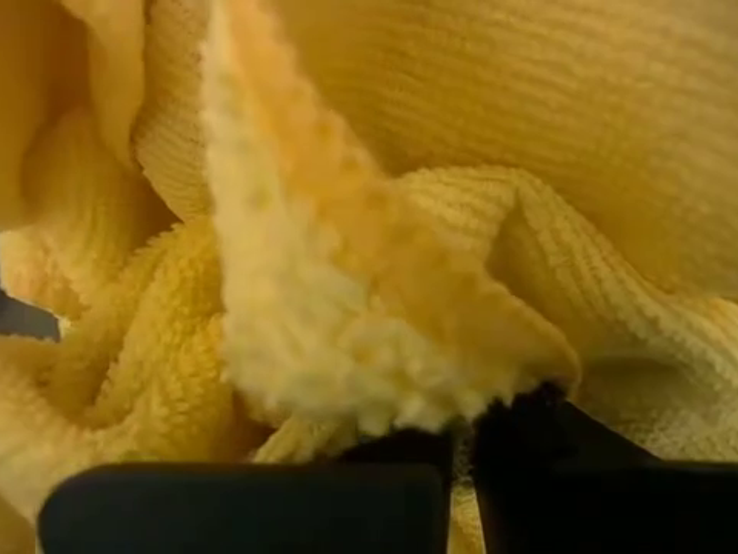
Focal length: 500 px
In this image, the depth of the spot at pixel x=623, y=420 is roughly 8.5 centimeters.
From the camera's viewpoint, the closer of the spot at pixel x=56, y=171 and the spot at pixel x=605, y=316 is the spot at pixel x=605, y=316.
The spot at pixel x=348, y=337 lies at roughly 7.1 centimeters from the camera.
